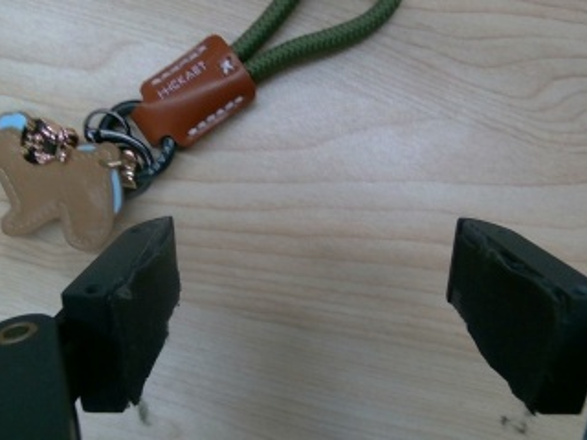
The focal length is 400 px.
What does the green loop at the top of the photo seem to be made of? It seems to be made of braided cord.
the depth at the tan dog-shaped charm near (50,189)? about 12.8 centimeters
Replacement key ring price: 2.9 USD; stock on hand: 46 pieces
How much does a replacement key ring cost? A replacement key ring costs 2.9 USD.
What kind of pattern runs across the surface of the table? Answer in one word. Woodgrain
is the spot at (457,151) closer than 7.4 centimeters to the camera
(yes/no) no
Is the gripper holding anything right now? No, nothing
